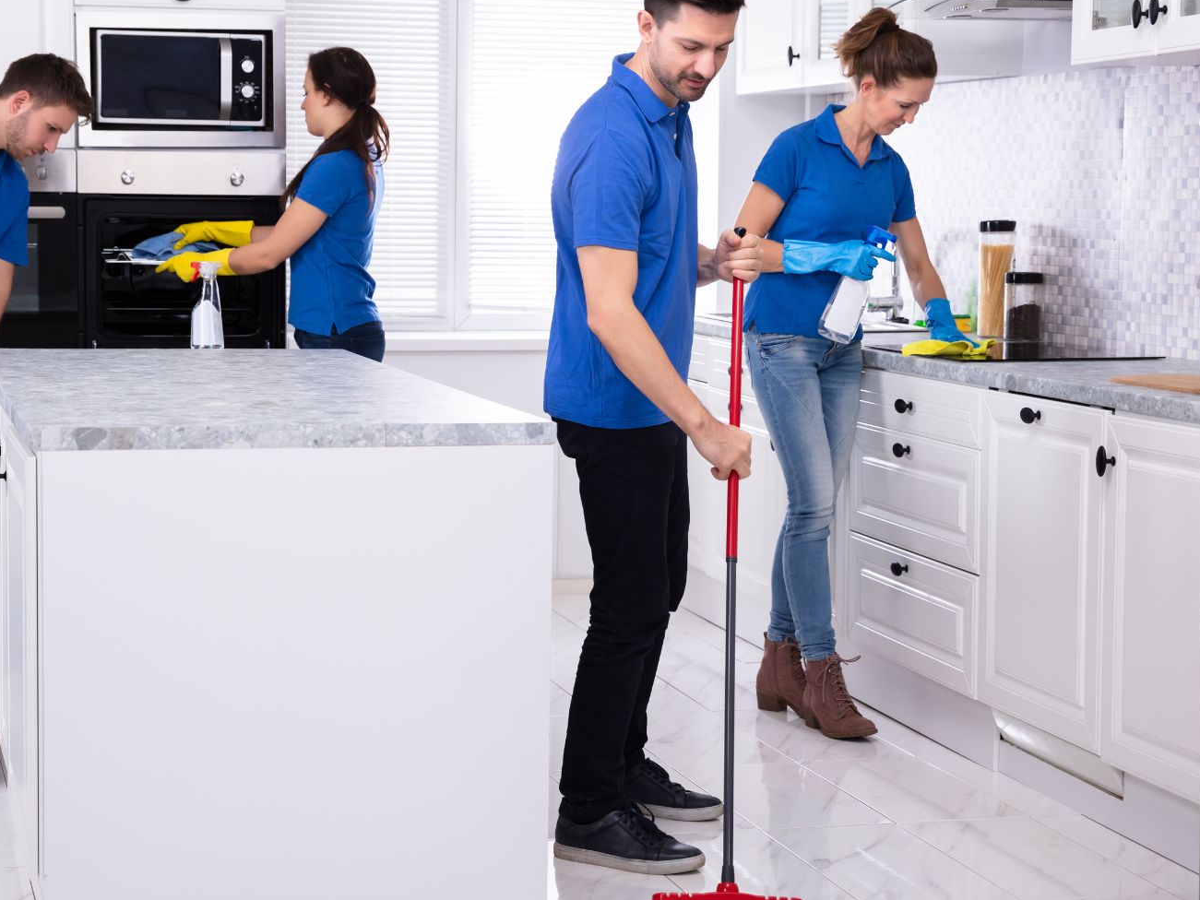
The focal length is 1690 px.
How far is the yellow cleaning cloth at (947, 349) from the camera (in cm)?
352.3
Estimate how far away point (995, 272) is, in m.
3.934
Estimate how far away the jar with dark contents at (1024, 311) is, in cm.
389.5
